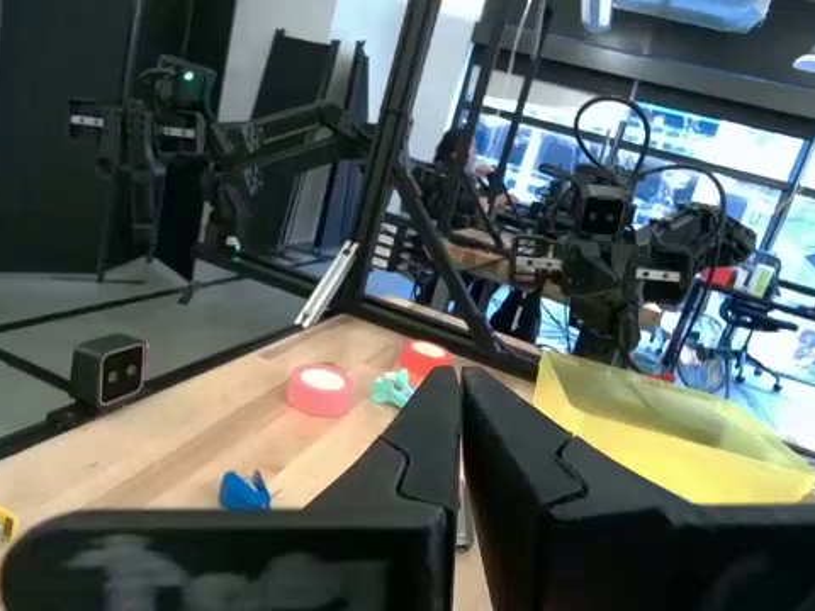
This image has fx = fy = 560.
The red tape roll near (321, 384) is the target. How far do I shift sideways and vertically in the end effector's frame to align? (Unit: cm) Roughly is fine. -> 10 centimetres to the left; 20 centimetres down.
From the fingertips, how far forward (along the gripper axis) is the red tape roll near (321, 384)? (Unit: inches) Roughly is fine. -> 15 inches.
